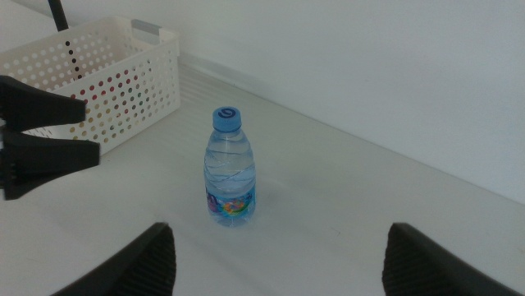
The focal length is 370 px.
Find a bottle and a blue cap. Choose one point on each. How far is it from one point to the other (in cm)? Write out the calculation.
Bottle: at (228, 157), depth ≈ 41.6 cm
Blue cap: at (226, 114), depth ≈ 41.1 cm
Offset across the image ≈ 4.7 cm
Depth offset = 41.6 - 41.1 = 0.5 cm
Total distance = √(offset across the image² + depth offset²) = √(4.7² + 0.5²) = 4.7 cm
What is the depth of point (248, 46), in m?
0.729
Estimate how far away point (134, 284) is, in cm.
8.6
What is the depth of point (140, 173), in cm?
59.6
